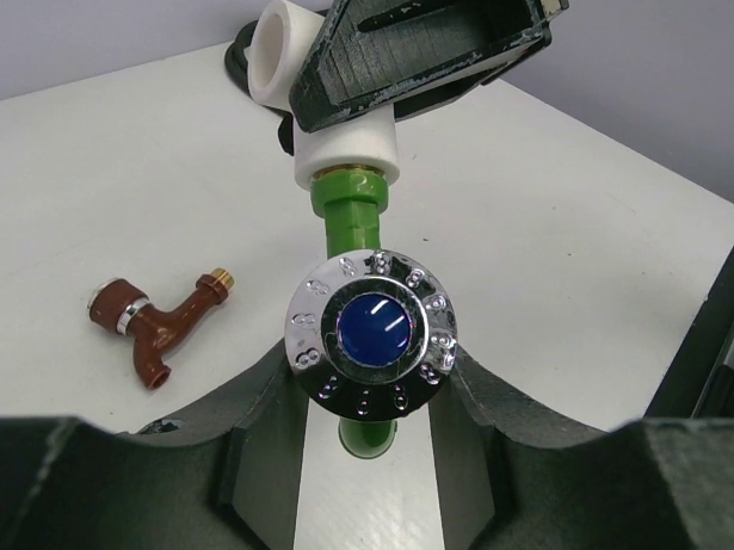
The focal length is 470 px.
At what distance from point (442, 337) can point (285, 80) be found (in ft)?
0.311

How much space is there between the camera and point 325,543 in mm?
285

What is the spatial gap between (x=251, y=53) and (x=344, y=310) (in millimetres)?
106

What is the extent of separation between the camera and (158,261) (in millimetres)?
408

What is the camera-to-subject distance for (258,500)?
0.065m

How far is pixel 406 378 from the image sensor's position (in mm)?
108

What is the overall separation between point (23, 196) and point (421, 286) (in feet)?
1.533

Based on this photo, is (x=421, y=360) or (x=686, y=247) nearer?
(x=421, y=360)

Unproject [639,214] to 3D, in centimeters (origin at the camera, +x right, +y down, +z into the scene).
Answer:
(33.0, -7.4, 55.8)

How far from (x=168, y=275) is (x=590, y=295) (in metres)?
0.395

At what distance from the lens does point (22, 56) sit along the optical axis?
1.697 ft

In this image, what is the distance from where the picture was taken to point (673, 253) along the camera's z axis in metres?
0.520

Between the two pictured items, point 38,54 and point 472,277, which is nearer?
point 472,277

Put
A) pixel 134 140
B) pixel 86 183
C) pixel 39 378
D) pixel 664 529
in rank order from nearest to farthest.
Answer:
1. pixel 664 529
2. pixel 39 378
3. pixel 86 183
4. pixel 134 140

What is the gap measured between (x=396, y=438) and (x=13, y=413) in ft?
0.845

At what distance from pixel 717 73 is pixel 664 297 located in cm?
33.9

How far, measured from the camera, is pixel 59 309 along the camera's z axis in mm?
364

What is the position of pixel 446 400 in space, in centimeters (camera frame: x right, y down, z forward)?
(1.5, 2.4, 9.0)

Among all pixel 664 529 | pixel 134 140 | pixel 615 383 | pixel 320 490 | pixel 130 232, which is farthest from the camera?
pixel 134 140

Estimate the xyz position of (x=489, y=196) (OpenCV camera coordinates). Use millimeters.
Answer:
(142, -90, 538)

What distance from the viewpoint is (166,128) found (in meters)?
0.532

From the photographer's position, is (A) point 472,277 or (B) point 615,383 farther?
(A) point 472,277

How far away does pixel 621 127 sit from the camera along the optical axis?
0.696 m
